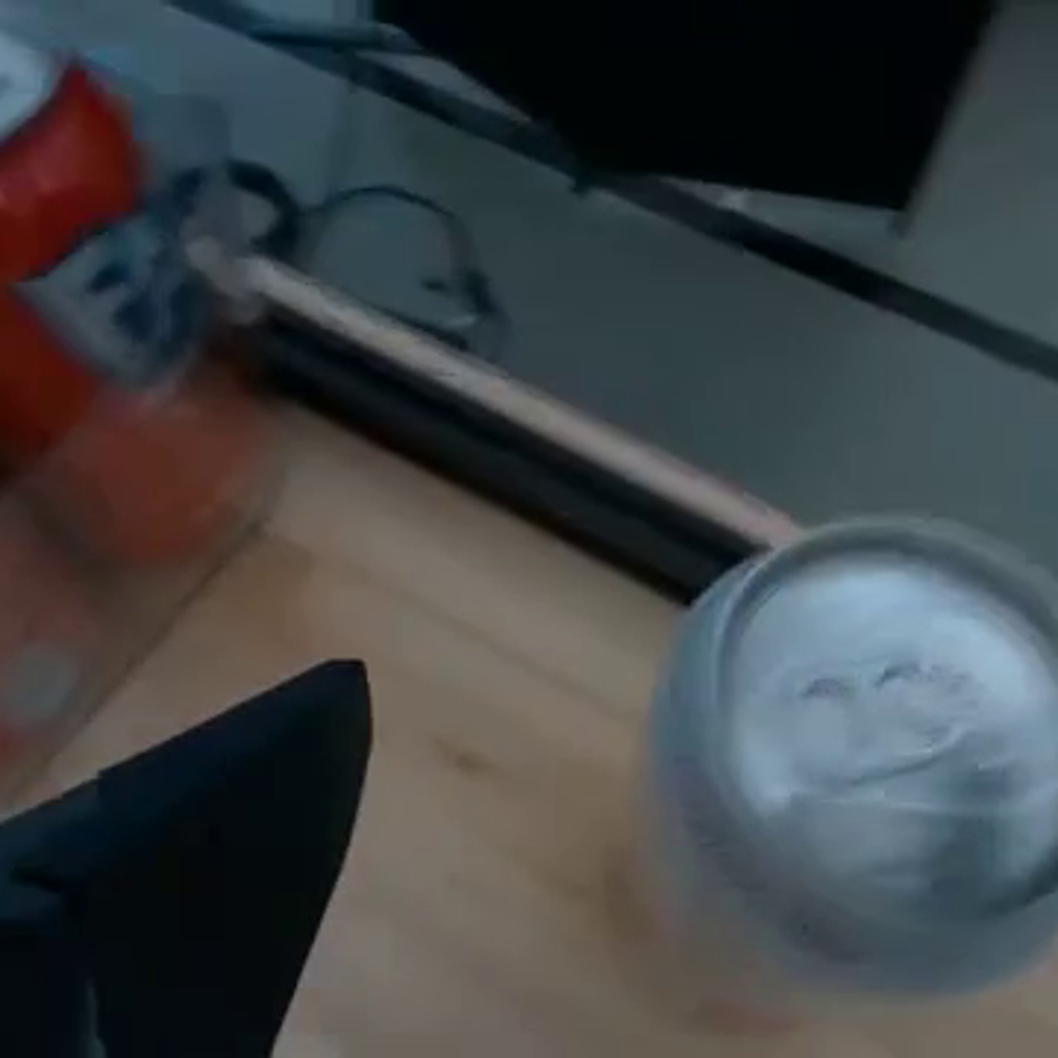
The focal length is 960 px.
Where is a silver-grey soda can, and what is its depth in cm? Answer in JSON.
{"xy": [874, 853], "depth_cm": 11.0}
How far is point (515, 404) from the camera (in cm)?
27.7
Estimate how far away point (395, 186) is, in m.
1.577
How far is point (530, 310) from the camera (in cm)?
145.8
